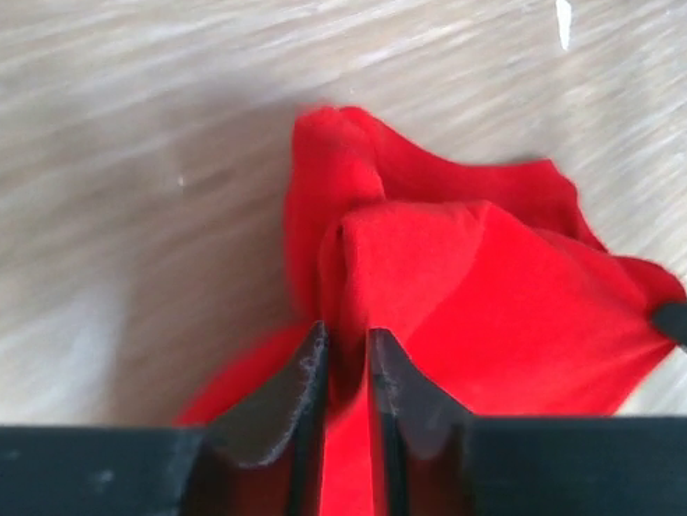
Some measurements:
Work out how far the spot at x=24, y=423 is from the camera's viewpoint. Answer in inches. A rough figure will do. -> 8 in
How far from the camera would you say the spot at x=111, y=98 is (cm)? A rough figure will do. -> 19 cm
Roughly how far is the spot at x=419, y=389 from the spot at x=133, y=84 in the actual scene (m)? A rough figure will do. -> 0.16 m
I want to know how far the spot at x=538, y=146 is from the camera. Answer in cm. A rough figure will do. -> 32 cm
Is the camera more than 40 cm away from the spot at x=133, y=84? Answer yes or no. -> no
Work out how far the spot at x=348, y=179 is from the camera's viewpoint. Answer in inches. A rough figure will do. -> 6 in
